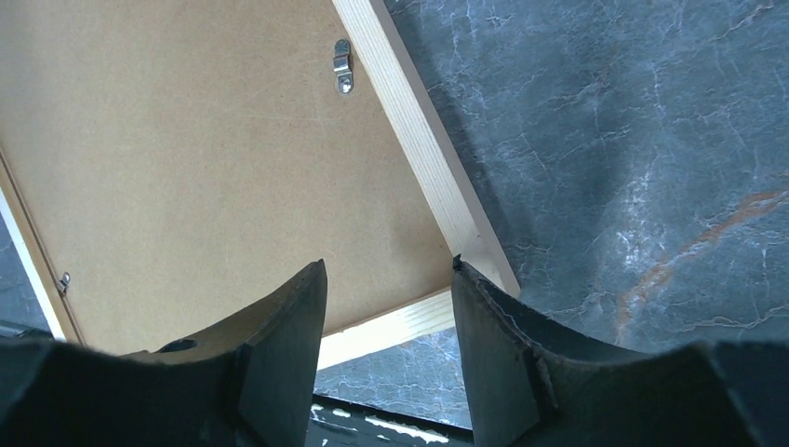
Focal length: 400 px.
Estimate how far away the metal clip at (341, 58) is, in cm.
18.1
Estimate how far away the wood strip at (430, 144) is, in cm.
16.9
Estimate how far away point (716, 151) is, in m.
0.14
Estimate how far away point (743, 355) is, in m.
0.03
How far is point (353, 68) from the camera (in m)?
0.19
